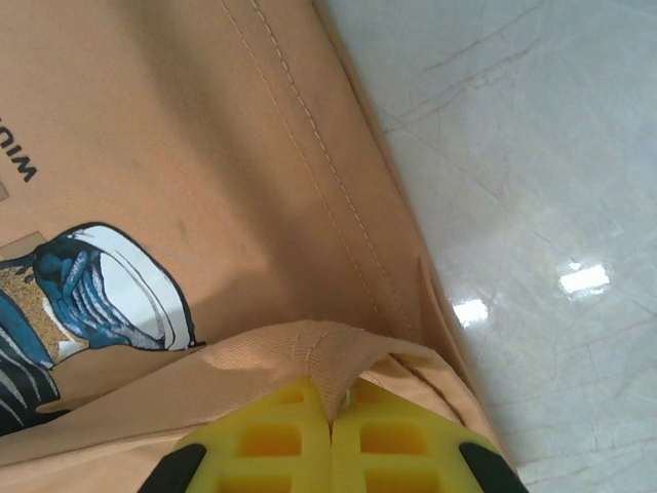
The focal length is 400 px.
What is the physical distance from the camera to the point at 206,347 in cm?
12.8

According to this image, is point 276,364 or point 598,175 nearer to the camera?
point 598,175

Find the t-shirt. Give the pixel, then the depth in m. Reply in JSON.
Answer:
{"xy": [185, 134], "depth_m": 0.104}

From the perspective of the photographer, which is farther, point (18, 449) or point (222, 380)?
point (18, 449)

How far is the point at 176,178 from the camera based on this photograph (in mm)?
110

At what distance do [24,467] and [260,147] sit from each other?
0.521 feet

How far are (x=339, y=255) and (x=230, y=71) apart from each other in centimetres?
5.3

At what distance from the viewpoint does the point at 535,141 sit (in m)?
0.09

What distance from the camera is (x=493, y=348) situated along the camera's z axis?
0.379 feet

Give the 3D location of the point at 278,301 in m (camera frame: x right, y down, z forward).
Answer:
(-0.013, 0.016, 0.121)

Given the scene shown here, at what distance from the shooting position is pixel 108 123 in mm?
106

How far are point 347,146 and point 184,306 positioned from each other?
0.07 m

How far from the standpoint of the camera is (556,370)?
0.377ft

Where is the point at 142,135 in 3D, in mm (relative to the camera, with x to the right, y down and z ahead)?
(-48, -30, 106)

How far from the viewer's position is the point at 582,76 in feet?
0.27

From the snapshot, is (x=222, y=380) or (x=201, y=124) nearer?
(x=201, y=124)

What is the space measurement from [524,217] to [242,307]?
0.270 ft

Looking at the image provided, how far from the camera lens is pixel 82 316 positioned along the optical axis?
5.41 inches
